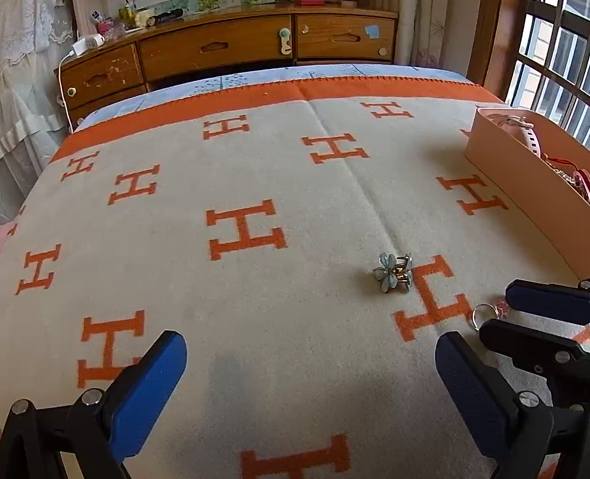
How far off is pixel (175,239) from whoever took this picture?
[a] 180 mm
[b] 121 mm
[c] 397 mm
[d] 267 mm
a

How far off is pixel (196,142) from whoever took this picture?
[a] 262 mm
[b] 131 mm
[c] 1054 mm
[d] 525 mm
a

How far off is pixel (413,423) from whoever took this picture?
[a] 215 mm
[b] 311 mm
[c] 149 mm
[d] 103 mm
d

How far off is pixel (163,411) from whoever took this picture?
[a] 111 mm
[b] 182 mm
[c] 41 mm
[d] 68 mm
a

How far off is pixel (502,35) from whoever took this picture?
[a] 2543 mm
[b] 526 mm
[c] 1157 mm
b

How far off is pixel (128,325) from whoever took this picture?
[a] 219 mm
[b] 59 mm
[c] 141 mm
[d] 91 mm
c

